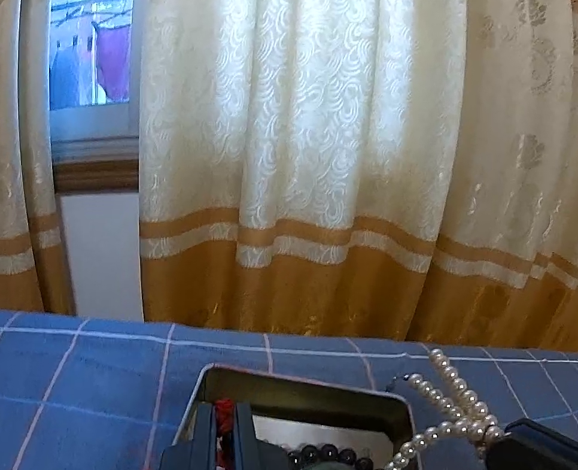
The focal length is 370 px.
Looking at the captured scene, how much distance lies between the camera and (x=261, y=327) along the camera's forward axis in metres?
0.677

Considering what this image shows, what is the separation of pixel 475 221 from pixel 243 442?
74.2 centimetres

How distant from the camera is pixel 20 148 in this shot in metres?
0.504

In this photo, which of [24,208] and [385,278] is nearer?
[24,208]

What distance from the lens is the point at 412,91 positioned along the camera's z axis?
0.647 meters

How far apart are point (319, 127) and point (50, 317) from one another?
475 millimetres

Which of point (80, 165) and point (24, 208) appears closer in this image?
point (24, 208)

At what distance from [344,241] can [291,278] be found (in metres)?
0.118

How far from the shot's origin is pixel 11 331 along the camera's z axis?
277 millimetres

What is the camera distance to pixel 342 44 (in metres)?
0.537

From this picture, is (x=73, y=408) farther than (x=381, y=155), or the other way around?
(x=381, y=155)

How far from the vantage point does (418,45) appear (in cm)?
60.3

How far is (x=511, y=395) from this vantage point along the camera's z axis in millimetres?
316

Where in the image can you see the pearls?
(448, 403)

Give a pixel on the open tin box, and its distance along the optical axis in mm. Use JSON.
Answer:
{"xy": [304, 386], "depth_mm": 238}

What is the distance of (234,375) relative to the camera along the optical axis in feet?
0.784

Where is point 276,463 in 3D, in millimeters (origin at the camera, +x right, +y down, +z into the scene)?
(-1, 56, 79)

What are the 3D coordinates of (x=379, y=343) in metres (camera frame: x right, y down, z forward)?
(0.096, 0.107, 0.363)

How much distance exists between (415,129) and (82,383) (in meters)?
0.665
